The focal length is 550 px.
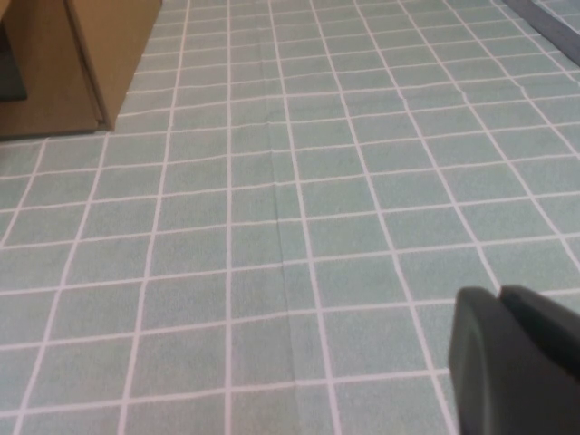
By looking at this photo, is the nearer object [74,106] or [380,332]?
[380,332]

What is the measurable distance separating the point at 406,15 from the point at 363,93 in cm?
17.6

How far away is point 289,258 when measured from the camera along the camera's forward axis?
0.318 meters

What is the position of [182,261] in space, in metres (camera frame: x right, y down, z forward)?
(-0.059, 0.022, 0.323)

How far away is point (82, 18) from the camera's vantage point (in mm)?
387

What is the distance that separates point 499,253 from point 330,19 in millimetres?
374

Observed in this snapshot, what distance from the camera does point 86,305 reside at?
0.301m

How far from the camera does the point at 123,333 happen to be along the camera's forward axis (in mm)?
284

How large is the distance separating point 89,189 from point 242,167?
0.354ft

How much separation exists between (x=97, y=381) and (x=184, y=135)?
0.223 m

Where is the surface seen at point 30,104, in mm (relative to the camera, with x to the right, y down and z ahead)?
(-192, -91, 421)

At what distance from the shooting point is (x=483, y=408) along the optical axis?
2.50 inches

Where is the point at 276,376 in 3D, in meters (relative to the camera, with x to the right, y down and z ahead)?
(-0.003, 0.072, 0.258)

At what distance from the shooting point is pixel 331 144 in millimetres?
407

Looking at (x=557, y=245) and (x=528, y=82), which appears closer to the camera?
(x=557, y=245)

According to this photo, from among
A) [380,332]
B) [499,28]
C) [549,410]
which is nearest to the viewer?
[549,410]

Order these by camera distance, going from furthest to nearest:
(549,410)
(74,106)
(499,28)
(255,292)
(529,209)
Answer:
(499,28) > (74,106) > (529,209) > (255,292) > (549,410)

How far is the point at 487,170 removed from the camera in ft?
1.215

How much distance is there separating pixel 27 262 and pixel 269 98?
9.31 inches

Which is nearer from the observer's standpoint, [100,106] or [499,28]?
[100,106]

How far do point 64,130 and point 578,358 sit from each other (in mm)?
427

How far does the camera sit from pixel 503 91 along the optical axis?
44.9 cm

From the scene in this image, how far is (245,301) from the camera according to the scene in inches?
11.62
